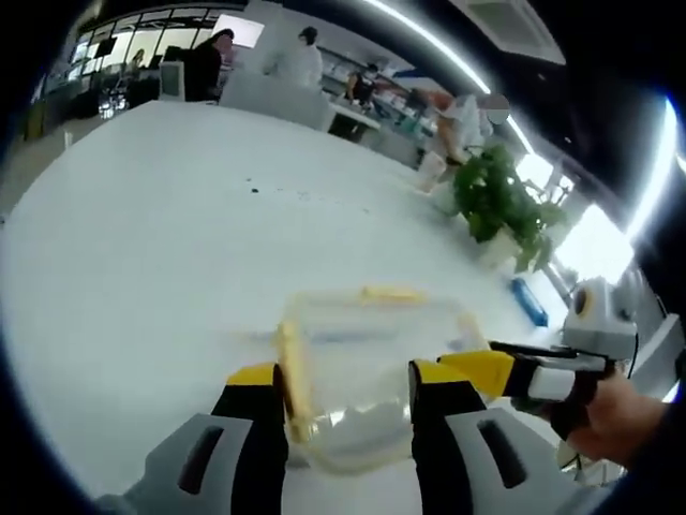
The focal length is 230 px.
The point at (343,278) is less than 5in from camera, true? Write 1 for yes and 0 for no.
0
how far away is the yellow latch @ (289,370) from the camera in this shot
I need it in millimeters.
Maybe 96mm.
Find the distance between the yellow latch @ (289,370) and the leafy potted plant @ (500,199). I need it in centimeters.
Straight line: 55.9cm.
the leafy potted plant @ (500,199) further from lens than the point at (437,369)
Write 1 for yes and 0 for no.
1
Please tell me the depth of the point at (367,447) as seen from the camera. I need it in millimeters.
About 123mm.
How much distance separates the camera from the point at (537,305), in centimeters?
It's about 49.5cm away.
